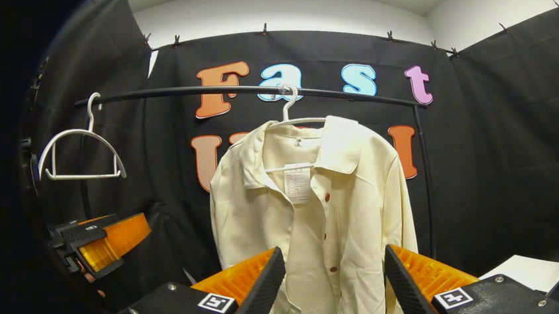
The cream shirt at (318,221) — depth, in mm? Close to 409 mm.
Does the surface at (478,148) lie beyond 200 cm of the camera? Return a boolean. false
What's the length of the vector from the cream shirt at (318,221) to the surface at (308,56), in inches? About 40.7 in.
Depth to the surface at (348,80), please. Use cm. It's 103.8 cm away.
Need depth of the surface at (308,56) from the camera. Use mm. Roughly 1065 mm from the viewpoint.
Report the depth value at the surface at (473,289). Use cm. I'd say 4.5 cm.
